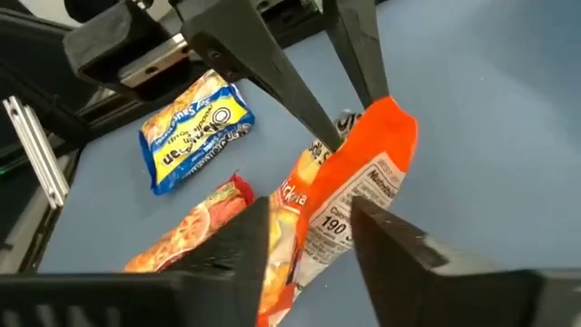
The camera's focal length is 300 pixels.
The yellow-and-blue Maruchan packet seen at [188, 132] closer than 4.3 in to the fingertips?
No.
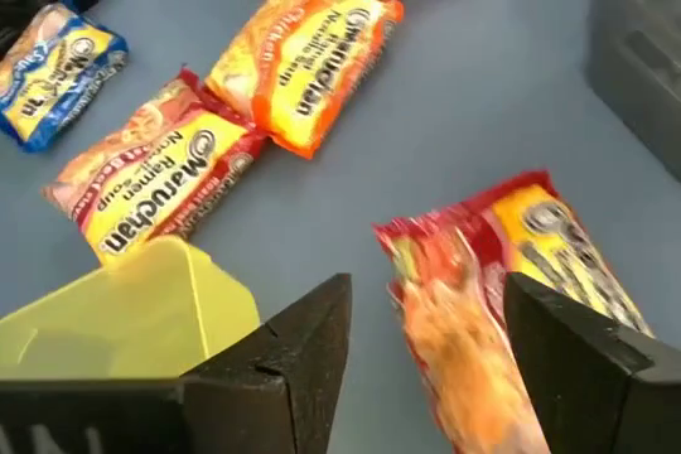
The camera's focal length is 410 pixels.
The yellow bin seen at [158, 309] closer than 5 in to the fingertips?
No.
